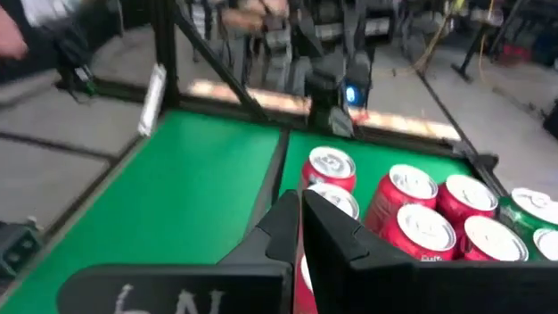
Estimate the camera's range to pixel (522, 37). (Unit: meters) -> 3.937 meters.
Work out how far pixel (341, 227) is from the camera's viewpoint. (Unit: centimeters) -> Pixel (341, 227) sits about 7.5 centimeters away.
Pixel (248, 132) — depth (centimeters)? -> It's 66.4 centimeters away.
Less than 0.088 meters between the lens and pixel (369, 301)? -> Yep.
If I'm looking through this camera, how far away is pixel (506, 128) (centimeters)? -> It's about 278.8 centimeters away.
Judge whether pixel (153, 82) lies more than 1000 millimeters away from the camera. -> Nope.
